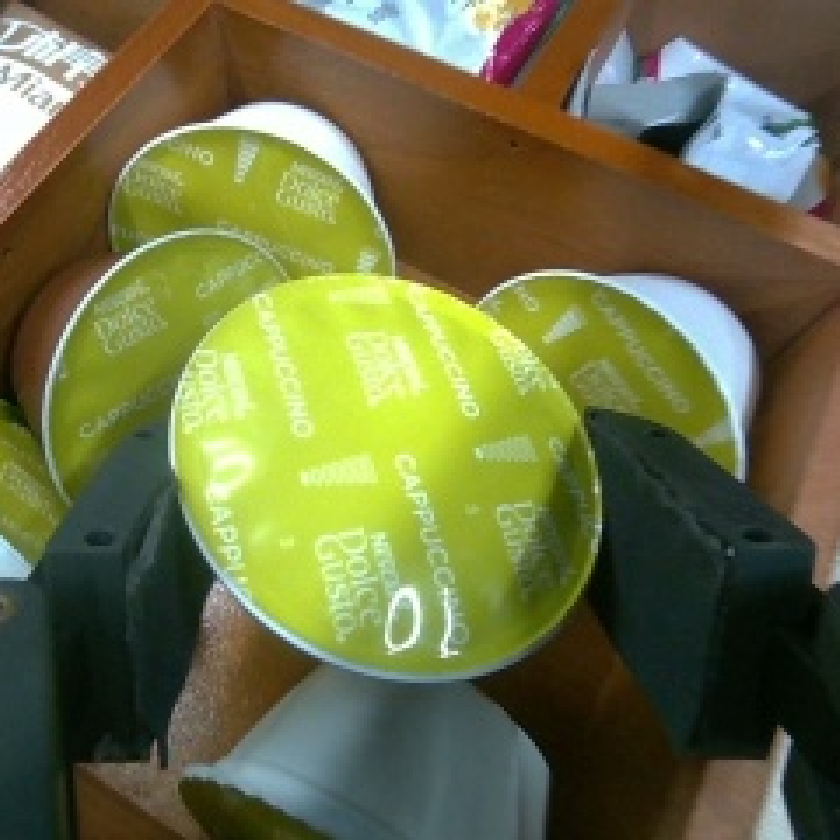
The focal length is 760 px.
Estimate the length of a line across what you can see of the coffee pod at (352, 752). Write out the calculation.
True size ≈ 4.0 cm
Edge pixels: (232, 752), (537, 752)
Size in pixels = 537 - 232 = 305 px
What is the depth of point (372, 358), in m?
0.09
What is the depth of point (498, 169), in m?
0.14
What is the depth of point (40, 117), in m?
0.14
